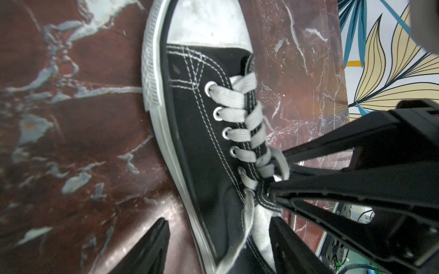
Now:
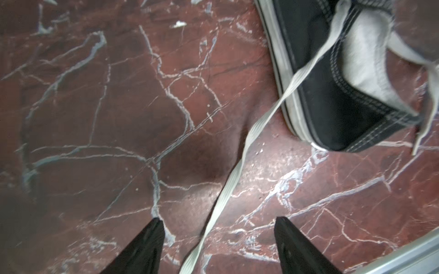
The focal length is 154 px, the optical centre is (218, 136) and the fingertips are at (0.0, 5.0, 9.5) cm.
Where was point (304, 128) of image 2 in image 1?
out of view
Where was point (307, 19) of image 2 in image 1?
[220, 190]
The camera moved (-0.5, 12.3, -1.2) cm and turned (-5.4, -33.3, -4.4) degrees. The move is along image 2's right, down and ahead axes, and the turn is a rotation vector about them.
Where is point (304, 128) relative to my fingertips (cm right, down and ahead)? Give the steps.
Same point in image 1: out of view, so can't triangulate
Depth ≈ 12.9 cm
Right of the camera = (x - centre x) · depth / focal length = (304 - 218) · 12.9 / 154 = 7.2 cm
Down from the camera = (y - centre y) · depth / focal length = (128 - 136) · 12.9 / 154 = -0.7 cm
Offset = (right, down, depth) - fingertips = (7.2, -0.7, 12.9) - (0.0, 5.0, 9.5) = (7.2, -5.7, 3.4) cm
Between the fingers? no
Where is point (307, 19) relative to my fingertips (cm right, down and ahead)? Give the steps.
Same point in image 1: (220, 190)
Lens distortion: small
Without the rotation = (220, 190) rotated by (5.4, 33.3, 4.4) degrees = (315, 186)
Shift in y = 186 - 19 = 167 px
Pixels from centre = 186 - 136 = 50 px
Depth = (focal length · move down - pixels from centre · move ahead) / shift = (154 · 12.3 - 50 · (-1.2)) / 167 = (1894.2 - (-60)) / 167 = 1954.2 / 167 = 11.7 cm
Right of the camera ≈ 6.8 cm
Down from the camera ≈ -8.4 cm
Offset = (right, down, depth) - fingertips = (6.8, -8.4, 11.7) - (0.0, 5.0, 9.5) = (6.8, -13.4, 2.2) cm
Between the fingers? no
